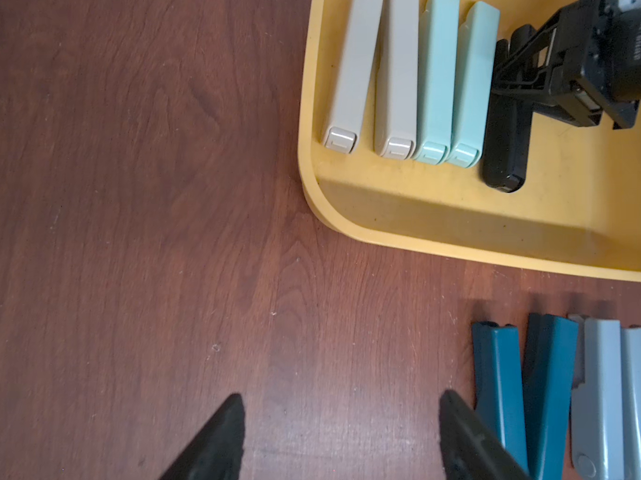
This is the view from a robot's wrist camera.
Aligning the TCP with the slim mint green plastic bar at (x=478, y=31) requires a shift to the right.
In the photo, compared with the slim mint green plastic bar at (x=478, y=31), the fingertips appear lower.
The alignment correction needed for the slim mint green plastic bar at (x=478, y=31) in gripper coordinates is 0.12 meters right and 0.10 meters up.
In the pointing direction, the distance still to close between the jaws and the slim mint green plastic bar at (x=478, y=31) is 0.26 meters.
